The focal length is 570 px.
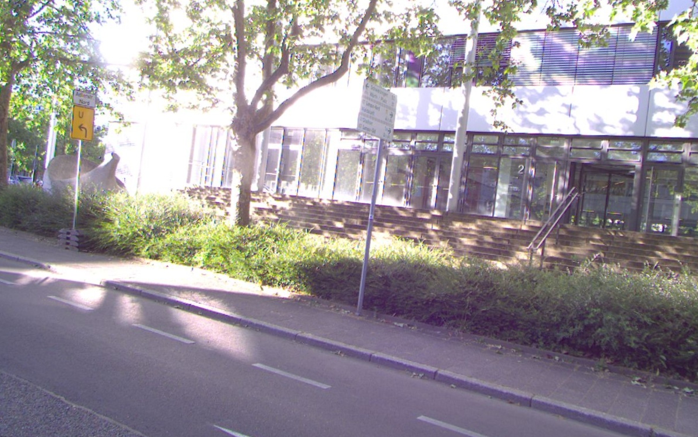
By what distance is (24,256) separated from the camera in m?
11.8

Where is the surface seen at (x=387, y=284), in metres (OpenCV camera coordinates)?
(0.65, 1.05, 9.50)

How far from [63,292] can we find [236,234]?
3583 mm

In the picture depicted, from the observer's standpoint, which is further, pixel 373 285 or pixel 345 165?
pixel 345 165

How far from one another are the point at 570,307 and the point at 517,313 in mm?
723

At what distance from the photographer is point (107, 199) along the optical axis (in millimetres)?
13472

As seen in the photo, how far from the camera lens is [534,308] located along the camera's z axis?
8.20 m

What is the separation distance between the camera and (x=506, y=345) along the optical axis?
8064 mm

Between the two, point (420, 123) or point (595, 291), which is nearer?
point (595, 291)

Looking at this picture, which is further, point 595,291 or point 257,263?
point 257,263

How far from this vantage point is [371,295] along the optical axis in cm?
947

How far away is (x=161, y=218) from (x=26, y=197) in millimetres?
4962

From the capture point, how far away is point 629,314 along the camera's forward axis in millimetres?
7458

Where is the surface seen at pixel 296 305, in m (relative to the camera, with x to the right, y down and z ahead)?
(-0.87, 1.39, 9.63)

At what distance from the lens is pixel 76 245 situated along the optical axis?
1312 cm

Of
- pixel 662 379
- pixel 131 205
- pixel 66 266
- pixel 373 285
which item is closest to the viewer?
pixel 662 379

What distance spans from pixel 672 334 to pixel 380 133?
4.88 m

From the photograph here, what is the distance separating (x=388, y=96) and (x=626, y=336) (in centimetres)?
481

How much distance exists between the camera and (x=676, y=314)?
7318 mm

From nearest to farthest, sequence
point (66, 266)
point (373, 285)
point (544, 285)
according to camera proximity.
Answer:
point (544, 285)
point (373, 285)
point (66, 266)

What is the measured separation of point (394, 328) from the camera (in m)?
8.66

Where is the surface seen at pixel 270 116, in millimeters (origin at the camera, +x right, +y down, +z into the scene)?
(-1625, -2034, 12007)

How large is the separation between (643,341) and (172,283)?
754cm
